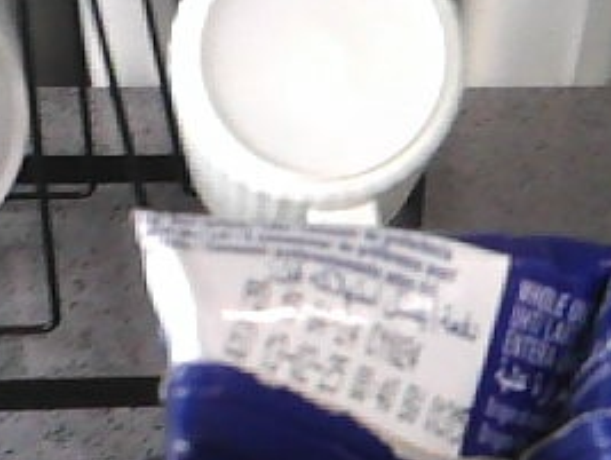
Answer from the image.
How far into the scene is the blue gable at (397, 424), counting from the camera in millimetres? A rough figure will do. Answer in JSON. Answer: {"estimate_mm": 98}
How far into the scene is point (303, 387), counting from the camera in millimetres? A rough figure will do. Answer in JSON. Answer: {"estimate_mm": 96}
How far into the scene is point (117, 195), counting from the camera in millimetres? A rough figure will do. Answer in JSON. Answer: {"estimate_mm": 481}
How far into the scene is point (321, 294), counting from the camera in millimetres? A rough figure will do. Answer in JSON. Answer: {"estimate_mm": 97}
